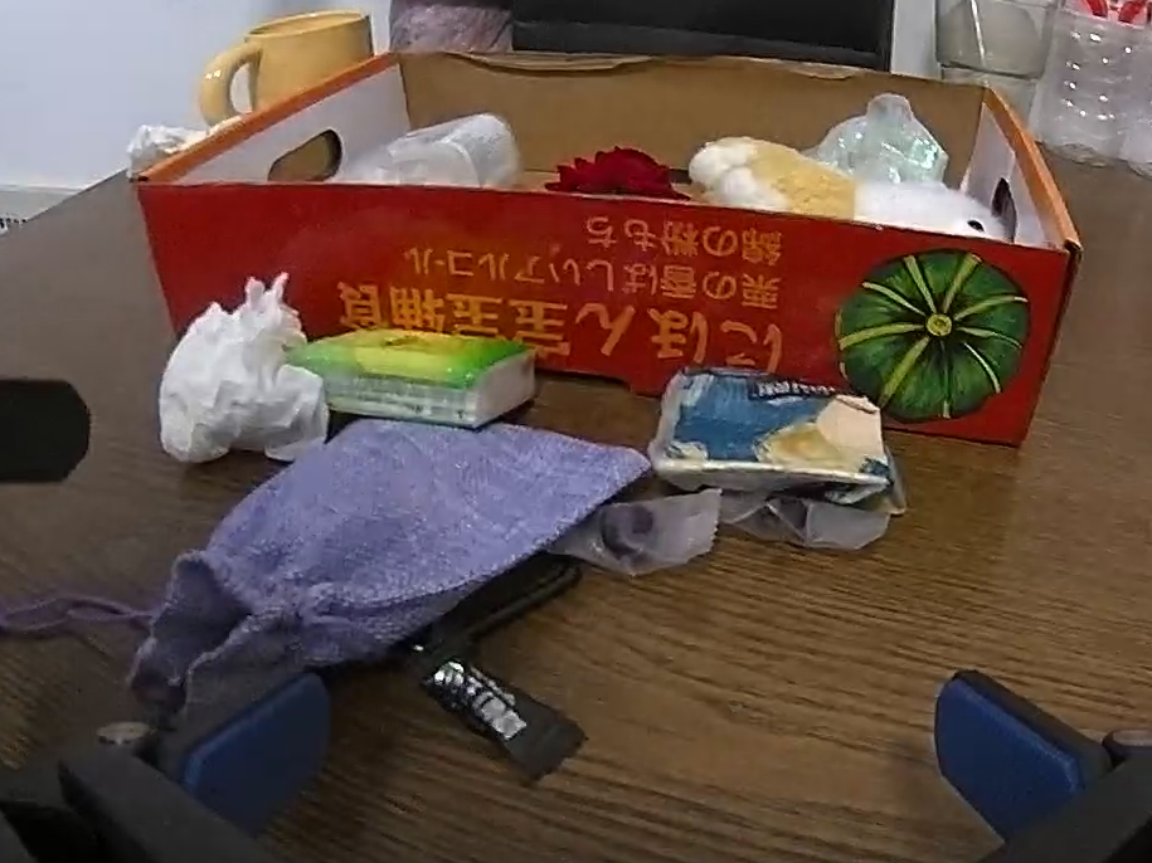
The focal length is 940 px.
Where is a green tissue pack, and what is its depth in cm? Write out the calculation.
Position in the image: (417, 374)
Edges: (306, 367), (536, 388)
Size in pixels = √((536 − 306)² + (388 − 367)²) = 231 px
Real size ≈ 7.3 cm
Distance = focal length × real size / size in pixels = 940 × 7.3 / 231 = 29.7 cm
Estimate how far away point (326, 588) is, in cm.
19.9
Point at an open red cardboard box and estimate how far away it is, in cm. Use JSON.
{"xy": [505, 292], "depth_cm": 30.2}
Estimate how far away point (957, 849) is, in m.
0.174
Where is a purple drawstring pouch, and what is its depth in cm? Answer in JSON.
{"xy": [393, 541], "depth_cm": 22.6}
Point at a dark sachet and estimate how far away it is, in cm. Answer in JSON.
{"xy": [495, 705], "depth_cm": 20.3}
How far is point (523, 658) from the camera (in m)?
0.221
